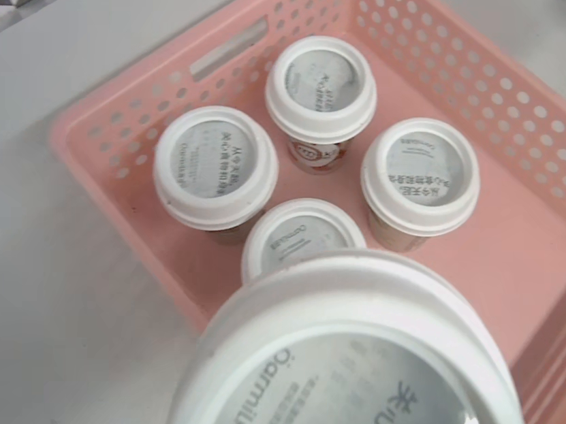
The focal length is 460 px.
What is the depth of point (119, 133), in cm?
29.6
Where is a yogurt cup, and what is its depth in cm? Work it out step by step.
Pixel: (421, 162)
Opposite edges: (407, 119), (433, 236)
Size in pixels = √((433 − 407)² + (236 − 119)²) = 120 px
True size ≈ 7.2 cm
Distance = focal length × true size ÷ size in pixels = 460 × 7.2 ÷ 120 = 27.6 cm
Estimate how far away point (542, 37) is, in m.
0.439
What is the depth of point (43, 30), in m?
0.401
